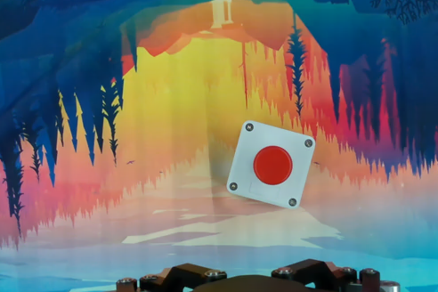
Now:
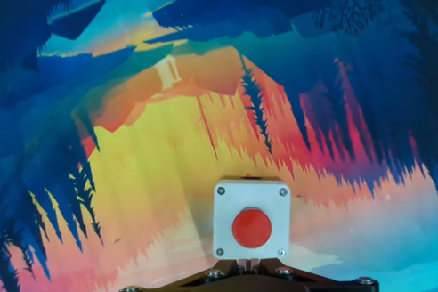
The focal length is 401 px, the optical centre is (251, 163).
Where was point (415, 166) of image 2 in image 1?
[434, 161]
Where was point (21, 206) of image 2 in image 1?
[47, 103]
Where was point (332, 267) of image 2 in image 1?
[332, 240]
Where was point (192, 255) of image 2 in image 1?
[200, 194]
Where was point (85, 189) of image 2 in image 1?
[113, 104]
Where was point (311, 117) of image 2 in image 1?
[346, 89]
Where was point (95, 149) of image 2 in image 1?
[133, 68]
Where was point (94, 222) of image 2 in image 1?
[113, 138]
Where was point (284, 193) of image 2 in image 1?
[309, 145]
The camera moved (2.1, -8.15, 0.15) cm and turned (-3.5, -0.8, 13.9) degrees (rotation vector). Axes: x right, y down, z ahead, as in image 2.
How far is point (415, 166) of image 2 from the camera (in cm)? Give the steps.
Match in image 1: (434, 161)
Lens distortion: small
Without the rotation = (434, 161) rotated by (3.5, 0.8, -13.9) degrees = (433, 91)
Disparity in y = 91 - 166 = -75 px
Pixels from centre = 91 - 163 = -72 px
Depth = (focal length * move down - pixels from centre * move ahead) / disparity = (401 * (-8.15) - (-72) * 0.15) / (-75) = (-3268.15 - (-10.8)) / (-75) = -3257.35 / (-75) = 43.4 cm
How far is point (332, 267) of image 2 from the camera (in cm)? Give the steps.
Match in image 1: (332, 240)
Lens distortion: small
Without the rotation = (332, 240) rotated by (3.5, 0.8, -13.9) degrees = (350, 193)
Disparity in y = 193 - 267 = -74 px
Pixels from centre = 193 - 163 = 30 px
Depth = (focal length * move down - pixels from centre * move ahead) / disparity = (401 * (-8.15) - 30 * 0.15) / (-74) = (-3268.15 - 4.5) / (-74) = -3272.65 / (-74) = 44.2 cm
